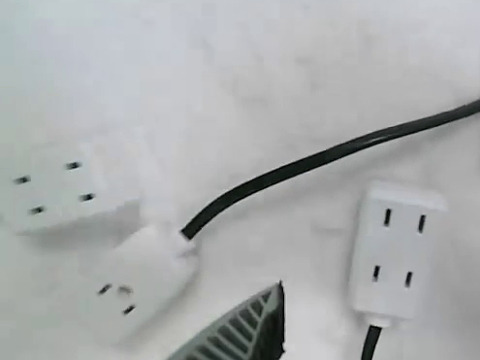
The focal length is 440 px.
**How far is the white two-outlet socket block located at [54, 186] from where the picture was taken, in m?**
0.153 m

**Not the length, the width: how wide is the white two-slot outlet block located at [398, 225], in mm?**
29 mm

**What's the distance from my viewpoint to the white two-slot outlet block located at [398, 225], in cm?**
16.0 cm

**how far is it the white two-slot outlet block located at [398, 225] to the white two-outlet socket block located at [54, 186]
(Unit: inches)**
4.8 in

